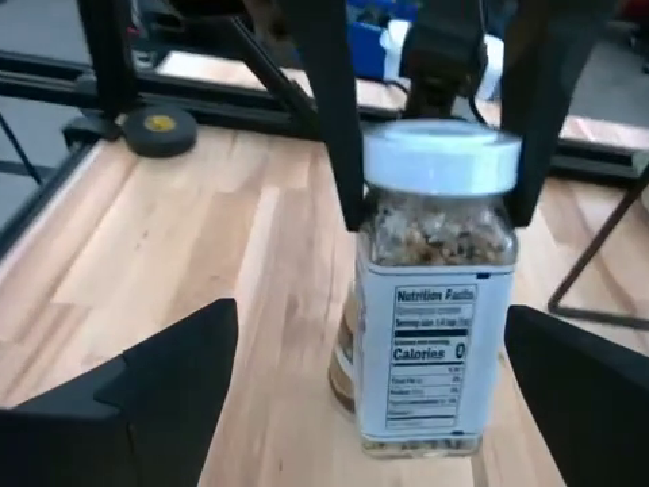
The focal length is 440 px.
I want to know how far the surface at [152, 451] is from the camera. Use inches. Maybe 2.6 inches.
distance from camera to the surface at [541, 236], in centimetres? Close to 46.0 centimetres.
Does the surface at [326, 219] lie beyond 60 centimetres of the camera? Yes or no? No.
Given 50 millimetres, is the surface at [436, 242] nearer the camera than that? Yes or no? No.
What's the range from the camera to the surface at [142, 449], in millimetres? Approximately 64 millimetres.
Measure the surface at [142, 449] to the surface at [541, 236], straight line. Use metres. About 0.474 metres, straight-line.
